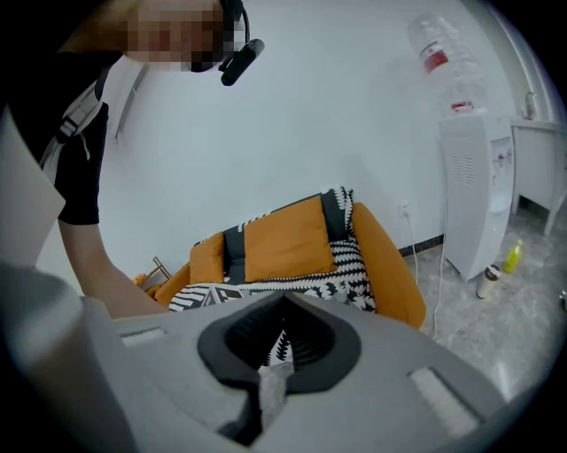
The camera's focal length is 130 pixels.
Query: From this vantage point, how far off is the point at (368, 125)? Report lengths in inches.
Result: 20.9 inches
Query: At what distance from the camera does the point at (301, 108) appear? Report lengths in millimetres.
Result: 594 millimetres
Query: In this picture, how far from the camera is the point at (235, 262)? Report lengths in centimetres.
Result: 101.5 centimetres
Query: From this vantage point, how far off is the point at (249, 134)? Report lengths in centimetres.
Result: 73.0 centimetres
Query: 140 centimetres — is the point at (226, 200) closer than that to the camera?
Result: yep
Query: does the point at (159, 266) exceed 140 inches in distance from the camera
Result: nope
